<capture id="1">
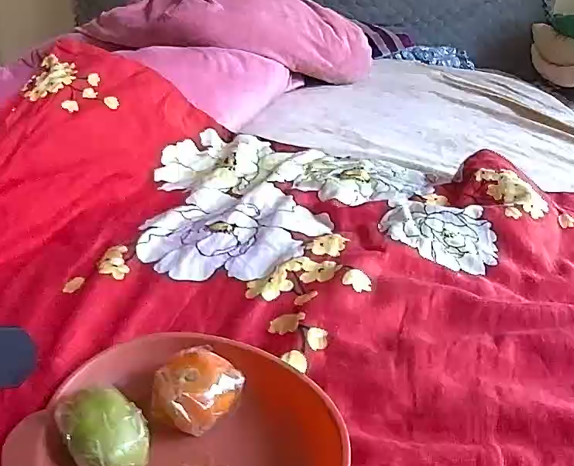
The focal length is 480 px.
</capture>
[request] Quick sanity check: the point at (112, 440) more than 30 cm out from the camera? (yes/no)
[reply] no
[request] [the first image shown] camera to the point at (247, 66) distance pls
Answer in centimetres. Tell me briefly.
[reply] Close to 77.8 cm.
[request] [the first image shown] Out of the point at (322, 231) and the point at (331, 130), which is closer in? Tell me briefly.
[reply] the point at (322, 231)
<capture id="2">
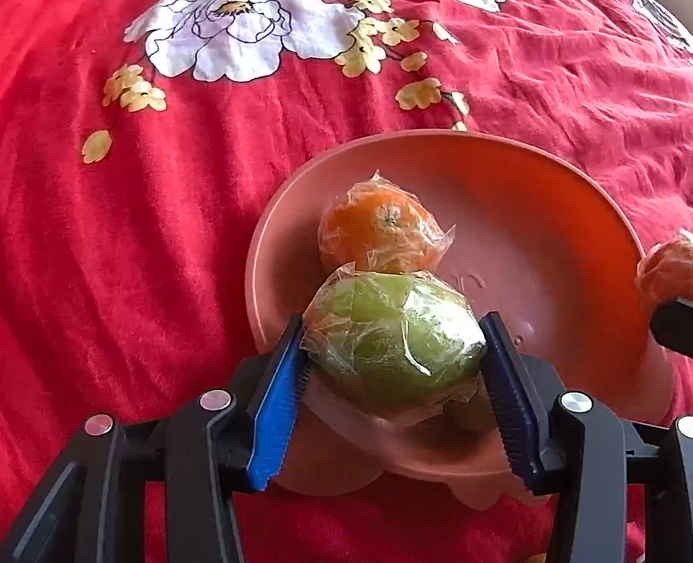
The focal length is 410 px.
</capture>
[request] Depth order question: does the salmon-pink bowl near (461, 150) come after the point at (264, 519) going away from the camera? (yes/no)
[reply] yes
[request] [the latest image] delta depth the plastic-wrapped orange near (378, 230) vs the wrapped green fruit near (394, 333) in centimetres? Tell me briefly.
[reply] Around 2.9 cm deeper.
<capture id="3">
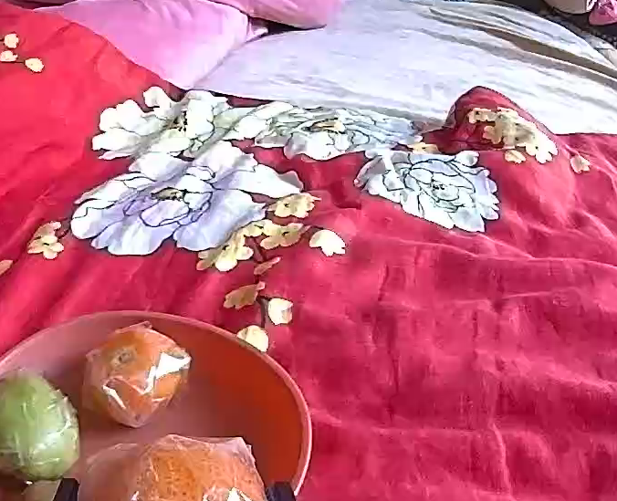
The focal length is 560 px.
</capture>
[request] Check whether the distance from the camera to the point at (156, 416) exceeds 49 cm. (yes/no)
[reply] no
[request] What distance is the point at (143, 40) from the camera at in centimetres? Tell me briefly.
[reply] Approximately 60.2 cm.
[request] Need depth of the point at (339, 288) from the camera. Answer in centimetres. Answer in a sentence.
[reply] I'd say 28.8 cm.
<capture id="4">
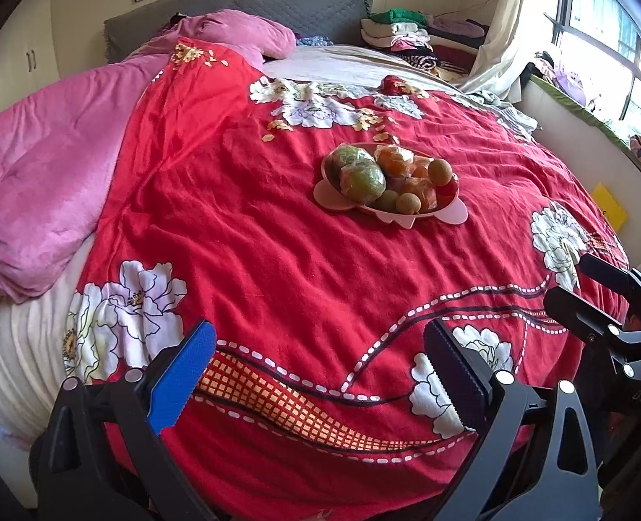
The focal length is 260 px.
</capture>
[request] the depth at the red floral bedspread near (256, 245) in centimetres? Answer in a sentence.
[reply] That's 20.5 cm.
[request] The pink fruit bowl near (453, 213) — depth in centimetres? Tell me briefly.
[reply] Somewhere near 23.1 cm.
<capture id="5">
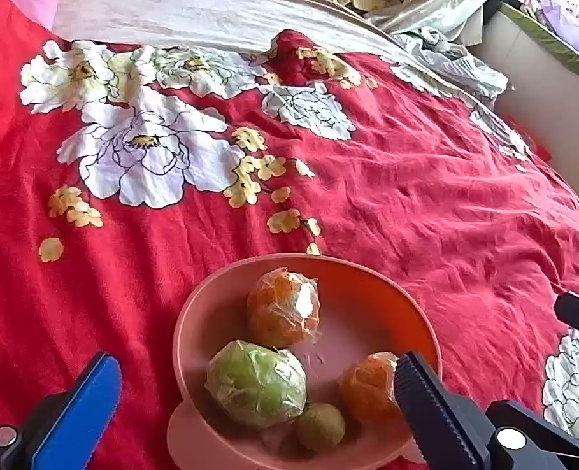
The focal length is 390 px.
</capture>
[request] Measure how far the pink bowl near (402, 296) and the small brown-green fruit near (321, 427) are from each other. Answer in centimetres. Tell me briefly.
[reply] Estimated: 10.4 cm.
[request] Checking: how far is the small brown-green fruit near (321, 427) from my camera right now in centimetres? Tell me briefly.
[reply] 18.1 cm or so.
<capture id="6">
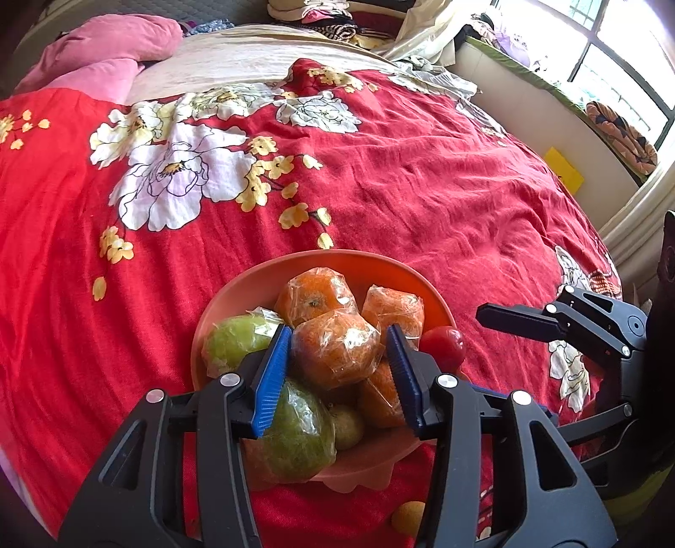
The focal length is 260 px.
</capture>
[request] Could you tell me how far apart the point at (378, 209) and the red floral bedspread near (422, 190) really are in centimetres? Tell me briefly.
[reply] About 6.4 cm apart.
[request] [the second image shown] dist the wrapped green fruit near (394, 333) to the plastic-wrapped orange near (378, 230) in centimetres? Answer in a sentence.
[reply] They're about 4.1 cm apart.
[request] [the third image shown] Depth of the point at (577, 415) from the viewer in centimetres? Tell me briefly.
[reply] Approximately 21.5 cm.
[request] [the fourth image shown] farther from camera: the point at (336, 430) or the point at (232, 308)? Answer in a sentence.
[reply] It would be the point at (232, 308).
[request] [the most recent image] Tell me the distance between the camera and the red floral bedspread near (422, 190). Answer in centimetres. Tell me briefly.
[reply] 23.5 cm or so.
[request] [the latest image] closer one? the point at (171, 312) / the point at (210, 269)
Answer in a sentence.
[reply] That's the point at (171, 312).
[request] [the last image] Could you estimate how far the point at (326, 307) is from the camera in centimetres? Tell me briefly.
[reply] Looks like 13.9 cm.
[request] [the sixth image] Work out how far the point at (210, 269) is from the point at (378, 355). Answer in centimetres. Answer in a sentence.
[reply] I get 11.8 cm.
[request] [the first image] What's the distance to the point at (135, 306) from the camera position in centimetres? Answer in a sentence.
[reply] The point at (135, 306) sits about 29.5 cm away.
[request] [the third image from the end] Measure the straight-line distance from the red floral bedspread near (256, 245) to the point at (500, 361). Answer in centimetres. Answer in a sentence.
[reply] My estimate is 22.2 cm.
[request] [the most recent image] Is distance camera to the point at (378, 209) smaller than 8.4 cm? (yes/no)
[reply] no
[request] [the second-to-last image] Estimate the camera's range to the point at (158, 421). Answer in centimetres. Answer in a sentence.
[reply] It's 16.6 cm away.
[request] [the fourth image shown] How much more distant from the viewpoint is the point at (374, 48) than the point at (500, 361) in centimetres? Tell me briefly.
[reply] Roughly 121.7 cm farther from the camera.
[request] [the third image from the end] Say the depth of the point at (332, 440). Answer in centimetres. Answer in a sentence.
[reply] I'd say 12.9 cm.
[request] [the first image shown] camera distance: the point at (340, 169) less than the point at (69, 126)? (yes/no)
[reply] no
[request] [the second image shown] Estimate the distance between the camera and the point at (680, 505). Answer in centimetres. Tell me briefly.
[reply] About 4.5 cm from the camera.
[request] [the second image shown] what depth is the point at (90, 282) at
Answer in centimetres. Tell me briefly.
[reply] Close to 12.7 cm.
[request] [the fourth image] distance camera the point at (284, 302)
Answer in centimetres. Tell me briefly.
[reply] 17.9 cm from the camera.
